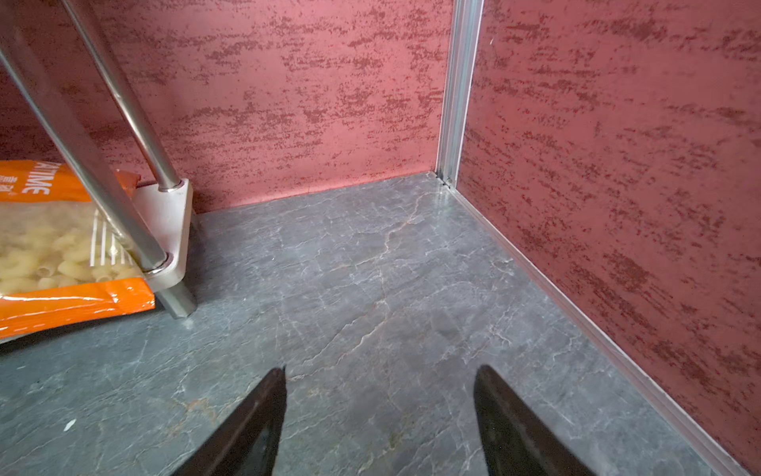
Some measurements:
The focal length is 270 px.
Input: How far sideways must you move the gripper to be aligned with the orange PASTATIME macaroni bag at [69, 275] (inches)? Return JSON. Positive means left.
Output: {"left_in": 9.6}
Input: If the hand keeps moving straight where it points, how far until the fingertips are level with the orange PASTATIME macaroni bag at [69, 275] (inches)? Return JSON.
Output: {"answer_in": 4.7}
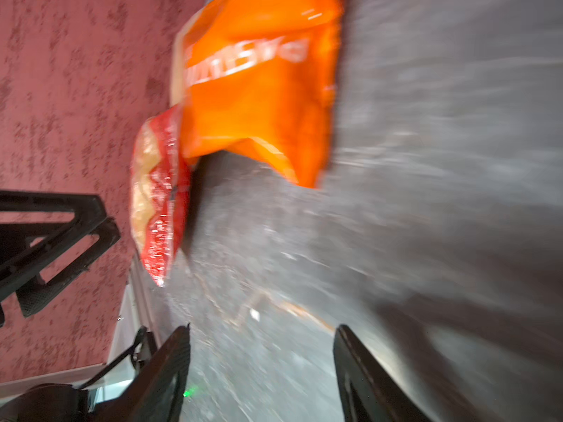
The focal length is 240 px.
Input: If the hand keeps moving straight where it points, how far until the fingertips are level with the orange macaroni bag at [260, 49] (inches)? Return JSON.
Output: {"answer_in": 4.2}
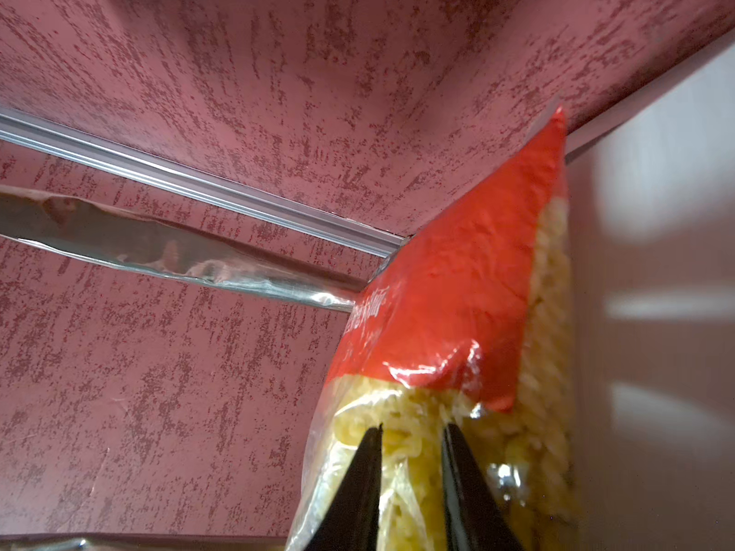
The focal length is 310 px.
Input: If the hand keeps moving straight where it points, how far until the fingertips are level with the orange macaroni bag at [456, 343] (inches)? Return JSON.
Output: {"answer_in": 0.4}
